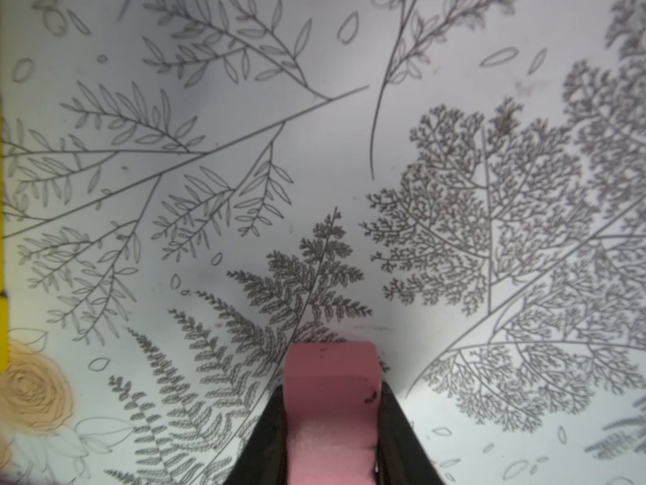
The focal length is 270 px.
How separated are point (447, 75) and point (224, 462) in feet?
0.492

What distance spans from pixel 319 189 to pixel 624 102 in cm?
8.3

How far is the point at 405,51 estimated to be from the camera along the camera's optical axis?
7.1 centimetres

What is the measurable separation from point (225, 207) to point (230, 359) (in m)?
0.051

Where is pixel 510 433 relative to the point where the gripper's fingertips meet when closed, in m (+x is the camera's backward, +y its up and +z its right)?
(-0.002, -0.013, 0.066)

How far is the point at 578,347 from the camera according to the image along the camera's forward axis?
3.42 inches

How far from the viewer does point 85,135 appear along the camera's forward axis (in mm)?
83

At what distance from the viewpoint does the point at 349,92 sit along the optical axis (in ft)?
0.244

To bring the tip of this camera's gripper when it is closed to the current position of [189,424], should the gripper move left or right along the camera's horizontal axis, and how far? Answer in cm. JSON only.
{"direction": "left", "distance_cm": 5.5}

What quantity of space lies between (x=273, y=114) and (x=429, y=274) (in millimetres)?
65

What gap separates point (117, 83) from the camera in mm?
79

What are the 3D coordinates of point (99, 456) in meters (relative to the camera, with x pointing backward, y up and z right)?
(-0.116, -0.084, -0.094)

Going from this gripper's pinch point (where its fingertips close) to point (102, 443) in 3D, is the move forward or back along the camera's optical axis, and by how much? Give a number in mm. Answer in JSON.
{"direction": "forward", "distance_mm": 19}

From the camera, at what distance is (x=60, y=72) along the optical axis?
80 millimetres

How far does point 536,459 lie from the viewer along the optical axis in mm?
99

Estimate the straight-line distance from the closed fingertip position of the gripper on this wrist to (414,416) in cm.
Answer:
3.2

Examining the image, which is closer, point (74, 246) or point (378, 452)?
point (378, 452)

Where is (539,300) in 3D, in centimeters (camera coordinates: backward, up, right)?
(-8.4, -1.7, 6.8)

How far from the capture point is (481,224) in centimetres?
8.0

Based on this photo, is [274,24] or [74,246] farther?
[74,246]

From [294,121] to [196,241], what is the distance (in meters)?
0.047

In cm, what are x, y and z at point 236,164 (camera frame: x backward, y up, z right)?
(-8.2, 2.2, -2.5)

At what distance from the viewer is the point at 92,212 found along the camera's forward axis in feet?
0.293

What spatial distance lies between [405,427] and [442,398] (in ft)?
0.106
